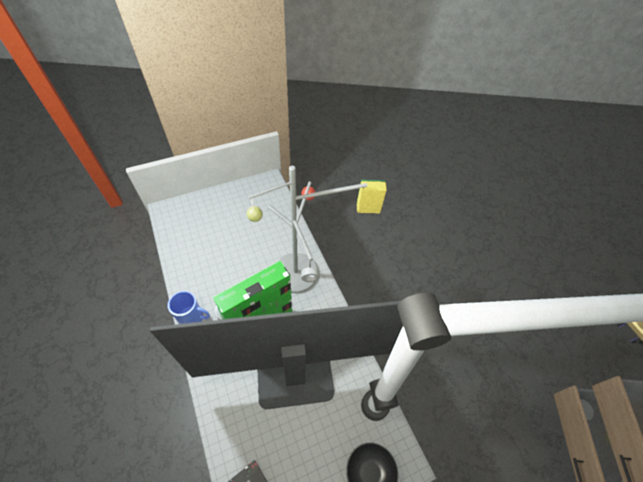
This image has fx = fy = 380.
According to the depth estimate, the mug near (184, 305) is 48.2in from the camera.
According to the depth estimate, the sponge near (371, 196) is 39.3in from the camera.
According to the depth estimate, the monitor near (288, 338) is 34.0in from the camera.
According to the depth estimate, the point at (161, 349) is 72.1in from the camera.
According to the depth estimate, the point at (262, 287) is 38.0in from the camera.
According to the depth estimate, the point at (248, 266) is 52.9in from the camera.
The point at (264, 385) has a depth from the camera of 43.6in.
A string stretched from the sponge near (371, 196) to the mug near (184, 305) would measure 27.5in.
